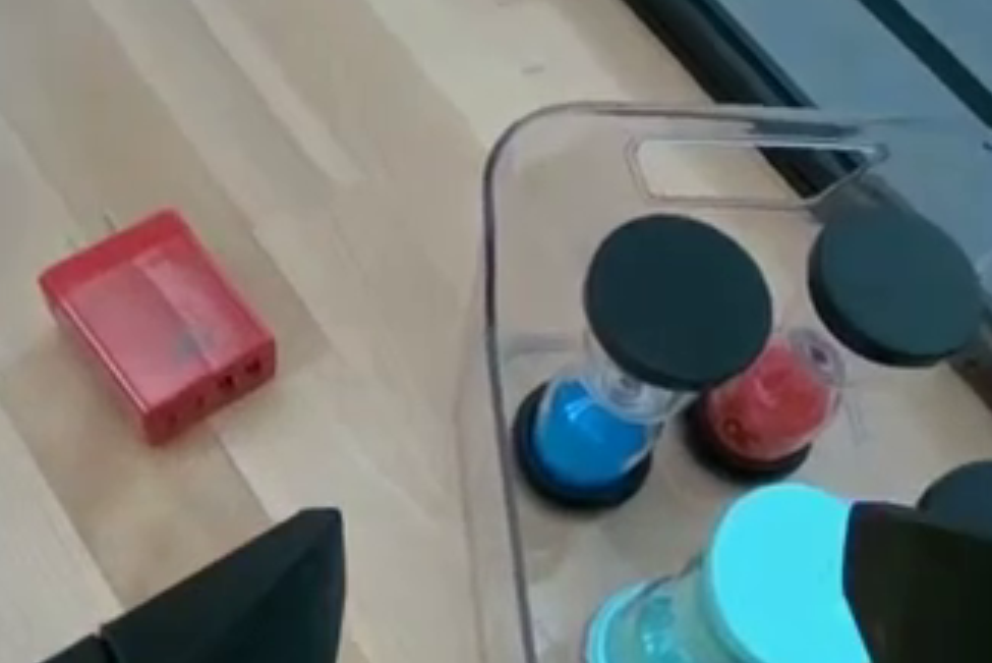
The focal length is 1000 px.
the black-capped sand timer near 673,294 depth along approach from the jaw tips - 13.5 centimetres
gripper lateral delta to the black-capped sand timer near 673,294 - right 2.7 centimetres
